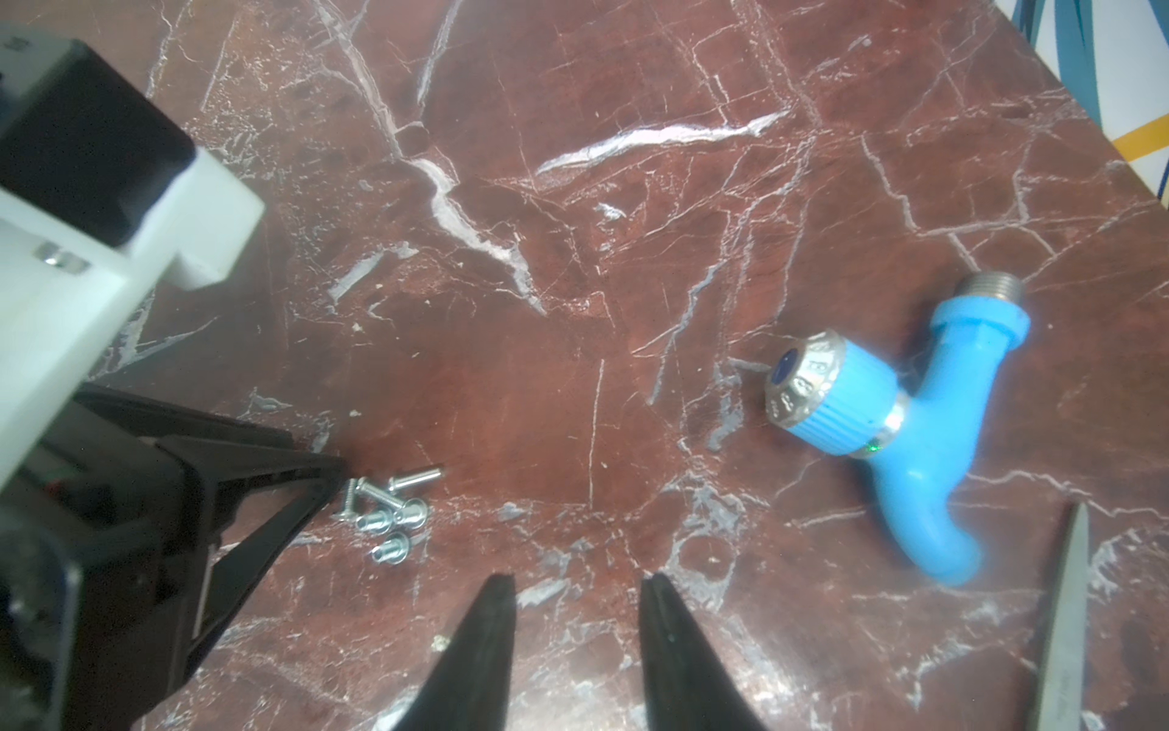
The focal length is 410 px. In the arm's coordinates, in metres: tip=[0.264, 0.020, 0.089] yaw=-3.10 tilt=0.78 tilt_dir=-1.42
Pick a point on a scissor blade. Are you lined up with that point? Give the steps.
Scissor blade: pixel (1061, 674)
Where the gripper would land, going straight down: (596, 553)
Offset right in the picture ≈ 0.162 m
Offset up in the picture ≈ -0.033 m
Picture right, in the arm's axes = (cos(yaw), sin(yaw)) = (cos(-3.10), sin(-3.10)) = (-0.999, -0.042)
Picture up, in the arm's axes = (-sin(yaw), cos(yaw)) = (0.042, -0.999)
Move = offset right × picture right + offset up × picture up = 0.162 × (-0.999, -0.042) + (-0.033) × (0.042, -0.999) = (-0.163, 0.026) m
Goal = tip + move = (0.264, 0.020) + (-0.163, 0.026) = (0.101, 0.046) m
Distance to move = √((-0.163)² + 0.026²) = 0.165 m
Lined up (within 0.02 m)? 0.165 ≥ 0.02, so no
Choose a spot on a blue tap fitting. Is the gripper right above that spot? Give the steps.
Blue tap fitting: pixel (838, 399)
Where the gripper would land, going straight down: (596, 553)
Offset right in the picture ≈ 0.084 m
Offset up in the picture ≈ 0.051 m
Picture right, in the arm's axes = (cos(yaw), sin(yaw)) = (cos(-3.10), sin(-3.10)) = (-0.999, -0.042)
Picture up, in the arm's axes = (-sin(yaw), cos(yaw)) = (0.042, -0.999)
Move = offset right × picture right + offset up × picture up = 0.084 × (-0.999, -0.042) + 0.051 × (0.042, -0.999) = (-0.082, -0.054) m
Goal = tip + move = (0.264, 0.020) + (-0.082, -0.054) = (0.182, -0.034) m
Distance to move = √((-0.082)² + (-0.054)²) = 0.098 m
Lined up (within 0.02 m)? 0.098 ≥ 0.02, so no
